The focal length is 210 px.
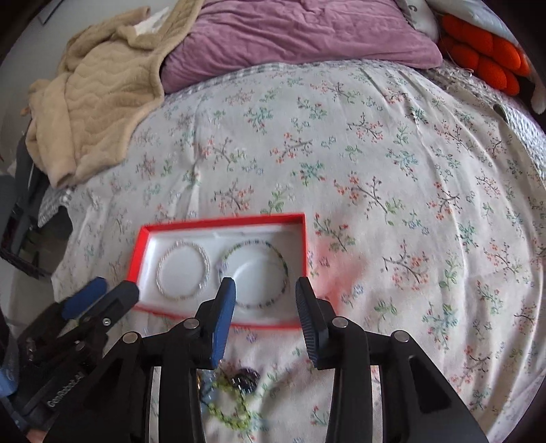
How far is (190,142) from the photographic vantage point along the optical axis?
0.31 metres

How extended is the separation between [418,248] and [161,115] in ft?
1.69

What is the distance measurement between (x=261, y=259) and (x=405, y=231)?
15.4 centimetres

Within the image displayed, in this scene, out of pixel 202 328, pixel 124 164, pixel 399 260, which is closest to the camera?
pixel 202 328

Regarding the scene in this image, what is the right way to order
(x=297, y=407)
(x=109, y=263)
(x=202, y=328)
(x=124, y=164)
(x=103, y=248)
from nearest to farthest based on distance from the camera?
1. (x=202, y=328)
2. (x=297, y=407)
3. (x=109, y=263)
4. (x=103, y=248)
5. (x=124, y=164)

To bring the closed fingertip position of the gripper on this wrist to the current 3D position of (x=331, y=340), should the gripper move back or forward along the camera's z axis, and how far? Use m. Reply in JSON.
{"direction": "back", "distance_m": 0.057}

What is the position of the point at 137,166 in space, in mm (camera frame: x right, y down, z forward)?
(-257, -126, 343)

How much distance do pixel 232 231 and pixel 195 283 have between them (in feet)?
0.20

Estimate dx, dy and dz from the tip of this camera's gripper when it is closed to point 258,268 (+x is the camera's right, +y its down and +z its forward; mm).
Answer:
(-9, -4, 52)

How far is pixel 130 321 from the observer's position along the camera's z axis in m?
0.21

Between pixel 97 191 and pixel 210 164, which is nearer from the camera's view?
pixel 210 164

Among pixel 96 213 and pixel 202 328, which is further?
pixel 96 213

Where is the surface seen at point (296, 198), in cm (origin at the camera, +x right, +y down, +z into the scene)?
(3.3, -3.7, 23.9)

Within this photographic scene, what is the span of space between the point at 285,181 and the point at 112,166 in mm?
400

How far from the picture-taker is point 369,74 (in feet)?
0.90

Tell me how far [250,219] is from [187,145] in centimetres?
21.7

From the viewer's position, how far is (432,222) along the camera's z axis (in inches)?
7.17

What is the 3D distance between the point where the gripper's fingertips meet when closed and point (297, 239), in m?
0.06

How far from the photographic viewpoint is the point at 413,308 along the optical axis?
15.3 cm

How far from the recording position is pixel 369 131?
0.809ft

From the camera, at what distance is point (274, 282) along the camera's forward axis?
172 mm

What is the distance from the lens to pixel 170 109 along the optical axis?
1.203 ft

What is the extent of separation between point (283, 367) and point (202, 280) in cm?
11.2

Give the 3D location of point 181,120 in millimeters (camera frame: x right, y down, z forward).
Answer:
(-161, -206, 331)

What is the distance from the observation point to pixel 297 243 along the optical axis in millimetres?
175

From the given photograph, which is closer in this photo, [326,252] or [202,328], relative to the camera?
[202,328]

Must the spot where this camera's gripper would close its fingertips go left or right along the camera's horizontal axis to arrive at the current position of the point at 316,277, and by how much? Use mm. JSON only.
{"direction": "right", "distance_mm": 48}
